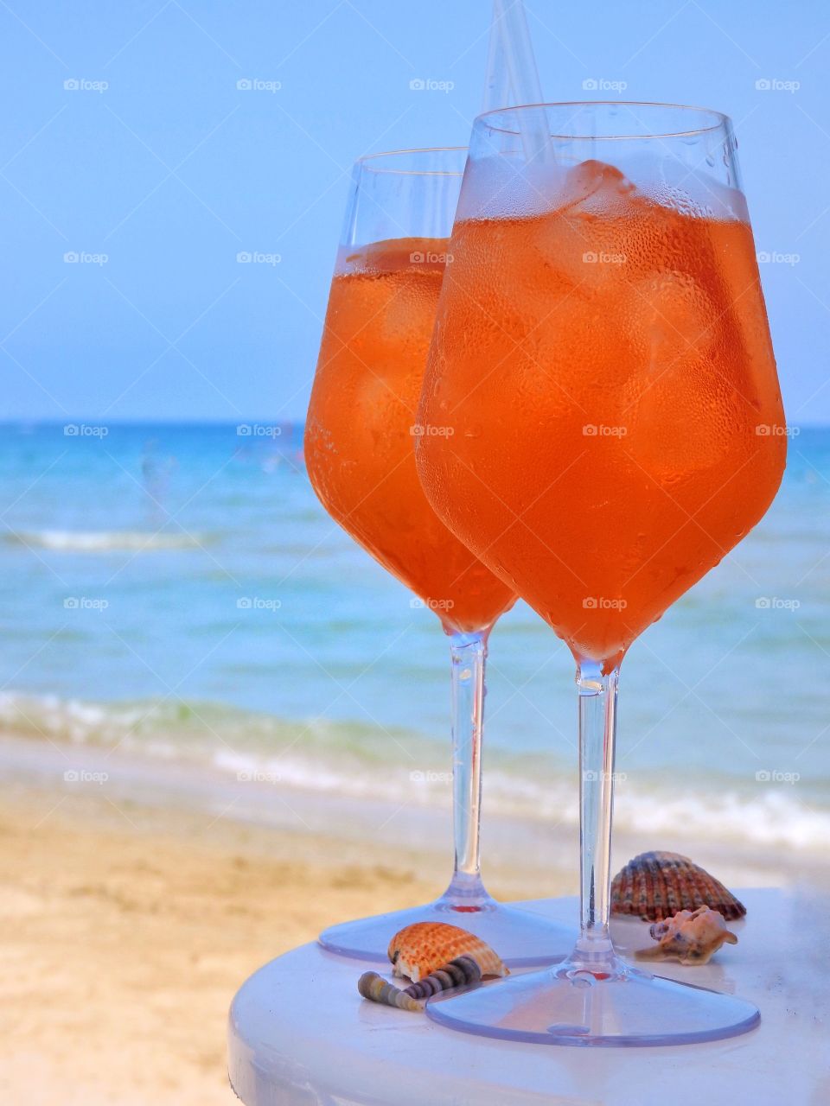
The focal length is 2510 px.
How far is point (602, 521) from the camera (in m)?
0.630
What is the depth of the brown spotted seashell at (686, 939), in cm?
69.3
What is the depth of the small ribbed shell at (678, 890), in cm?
74.5
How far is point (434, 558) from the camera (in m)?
0.782
